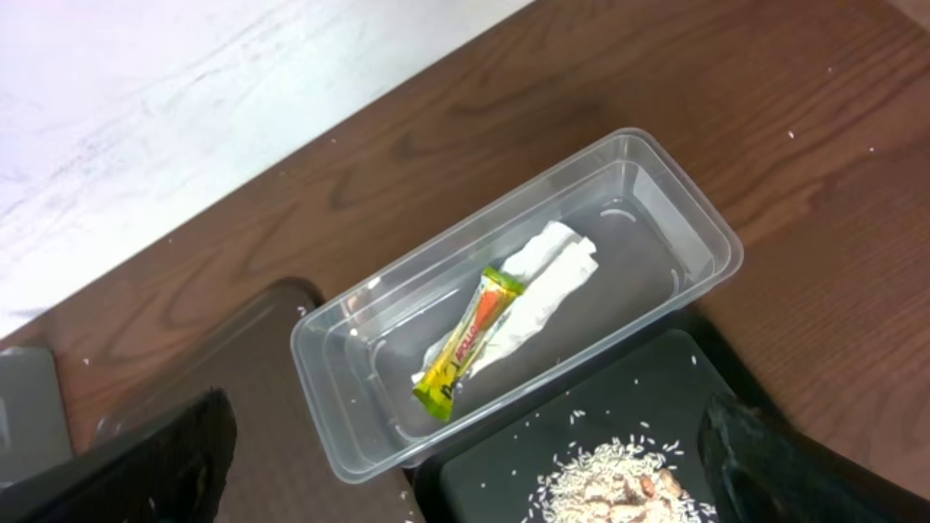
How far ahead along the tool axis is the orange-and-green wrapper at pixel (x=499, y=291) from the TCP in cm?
30.2 cm.
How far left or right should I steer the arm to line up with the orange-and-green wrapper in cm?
Right: 3.2 cm.
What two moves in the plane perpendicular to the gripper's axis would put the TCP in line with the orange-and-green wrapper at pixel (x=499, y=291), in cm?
Right: 3.2 cm; down: 13.1 cm.
